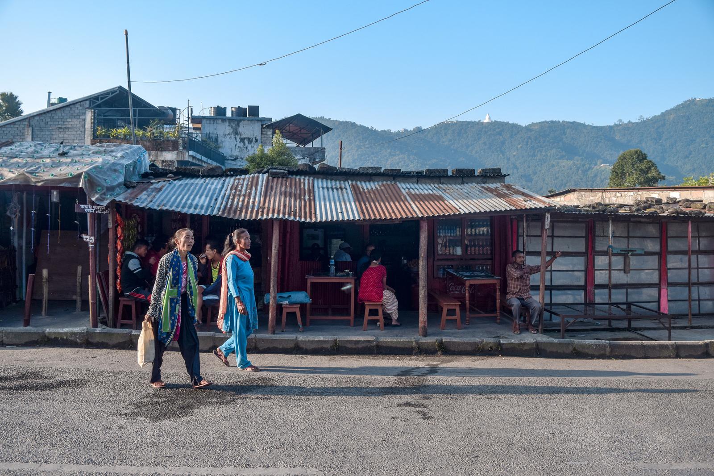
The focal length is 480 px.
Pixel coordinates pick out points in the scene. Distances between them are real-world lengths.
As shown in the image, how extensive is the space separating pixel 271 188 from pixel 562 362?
18.3 ft

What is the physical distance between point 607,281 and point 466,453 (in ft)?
26.9

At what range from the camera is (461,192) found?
8977mm

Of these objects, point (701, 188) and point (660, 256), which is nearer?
point (660, 256)

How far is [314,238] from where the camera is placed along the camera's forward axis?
10.2 metres

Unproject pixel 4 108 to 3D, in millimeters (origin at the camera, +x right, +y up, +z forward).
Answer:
(-22179, 8122, 30094)

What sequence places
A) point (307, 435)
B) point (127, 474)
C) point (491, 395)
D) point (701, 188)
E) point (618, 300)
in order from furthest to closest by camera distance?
point (701, 188), point (618, 300), point (491, 395), point (307, 435), point (127, 474)

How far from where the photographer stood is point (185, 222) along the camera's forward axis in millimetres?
9734

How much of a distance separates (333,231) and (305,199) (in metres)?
1.95

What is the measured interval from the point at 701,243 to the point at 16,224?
15191 mm

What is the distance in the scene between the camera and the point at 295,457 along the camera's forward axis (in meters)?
3.87

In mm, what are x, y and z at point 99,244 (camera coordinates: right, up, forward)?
(-5320, -125, 9898)

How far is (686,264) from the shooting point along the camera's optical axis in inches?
436

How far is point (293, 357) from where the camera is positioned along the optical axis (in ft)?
23.3

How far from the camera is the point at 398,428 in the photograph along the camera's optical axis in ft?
14.8

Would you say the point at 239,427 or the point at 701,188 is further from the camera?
the point at 701,188

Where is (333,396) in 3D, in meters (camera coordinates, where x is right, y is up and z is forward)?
(-0.26, -1.76, 5.32)

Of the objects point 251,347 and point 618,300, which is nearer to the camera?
point 251,347

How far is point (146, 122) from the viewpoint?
28.0 meters

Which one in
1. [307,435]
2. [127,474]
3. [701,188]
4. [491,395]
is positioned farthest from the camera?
[701,188]

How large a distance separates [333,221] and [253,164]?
695 inches

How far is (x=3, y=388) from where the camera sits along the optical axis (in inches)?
208

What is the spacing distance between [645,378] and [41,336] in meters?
8.68
